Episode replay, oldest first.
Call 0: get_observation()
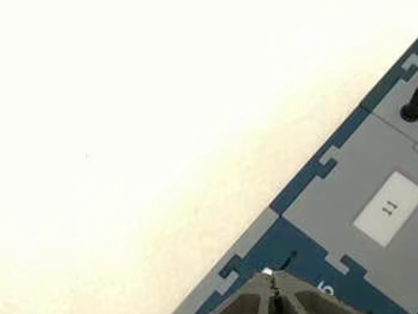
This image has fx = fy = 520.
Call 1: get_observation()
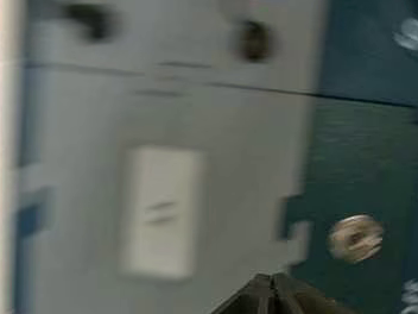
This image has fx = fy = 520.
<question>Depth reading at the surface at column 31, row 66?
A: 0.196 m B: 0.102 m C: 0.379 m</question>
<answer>A</answer>
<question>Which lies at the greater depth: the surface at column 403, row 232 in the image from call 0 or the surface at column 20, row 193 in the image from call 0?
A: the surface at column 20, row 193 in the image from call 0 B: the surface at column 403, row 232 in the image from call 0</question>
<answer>A</answer>
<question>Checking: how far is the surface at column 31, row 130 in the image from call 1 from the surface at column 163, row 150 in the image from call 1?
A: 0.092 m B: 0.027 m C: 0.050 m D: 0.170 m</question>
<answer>C</answer>
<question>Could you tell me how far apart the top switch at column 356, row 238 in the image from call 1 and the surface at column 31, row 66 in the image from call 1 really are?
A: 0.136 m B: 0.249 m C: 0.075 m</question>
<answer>A</answer>
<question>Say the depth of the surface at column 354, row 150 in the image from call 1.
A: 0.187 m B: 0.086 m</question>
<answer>A</answer>
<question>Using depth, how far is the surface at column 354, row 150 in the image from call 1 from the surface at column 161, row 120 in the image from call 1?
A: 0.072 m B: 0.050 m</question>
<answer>A</answer>
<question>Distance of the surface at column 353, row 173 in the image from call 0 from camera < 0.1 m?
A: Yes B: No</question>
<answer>B</answer>
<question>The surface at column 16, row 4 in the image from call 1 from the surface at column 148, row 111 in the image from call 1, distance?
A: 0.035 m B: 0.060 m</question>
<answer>B</answer>
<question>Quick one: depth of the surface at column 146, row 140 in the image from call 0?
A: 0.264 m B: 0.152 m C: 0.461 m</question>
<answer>C</answer>
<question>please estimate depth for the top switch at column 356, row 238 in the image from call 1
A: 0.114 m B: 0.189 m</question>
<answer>B</answer>
